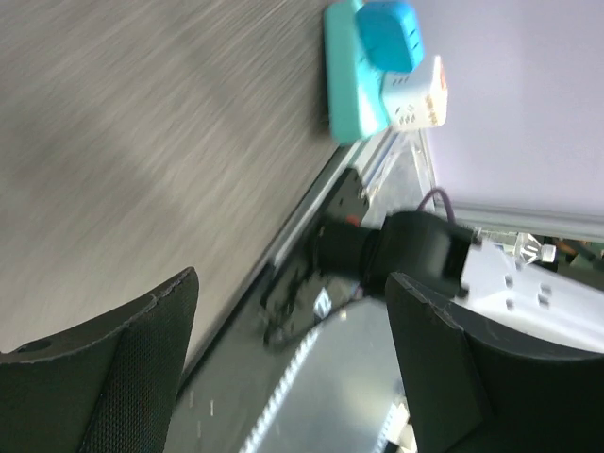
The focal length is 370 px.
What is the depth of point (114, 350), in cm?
7.5
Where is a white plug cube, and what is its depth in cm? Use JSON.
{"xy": [416, 95], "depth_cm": 38.4}
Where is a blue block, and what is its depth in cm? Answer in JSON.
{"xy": [388, 34], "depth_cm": 33.6}
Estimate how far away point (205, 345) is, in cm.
30.6
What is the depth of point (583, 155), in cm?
50.3
